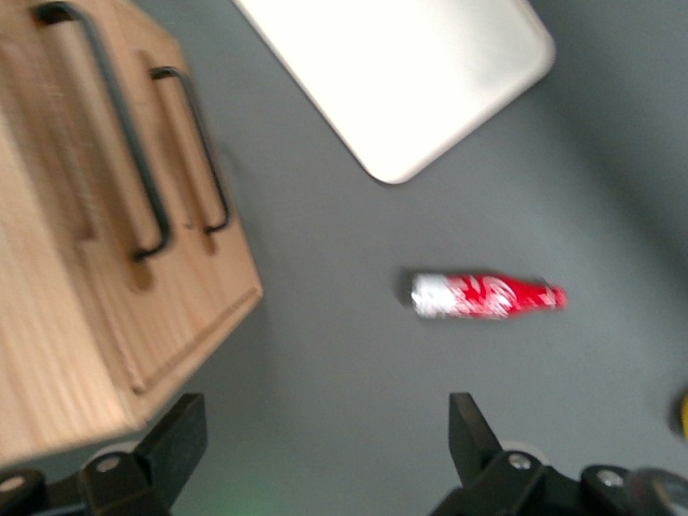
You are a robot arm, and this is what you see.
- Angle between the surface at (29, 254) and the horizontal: 5°
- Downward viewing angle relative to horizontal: 80°
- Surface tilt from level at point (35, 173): 83°
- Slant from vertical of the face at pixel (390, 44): 89°
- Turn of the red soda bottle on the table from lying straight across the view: 1°
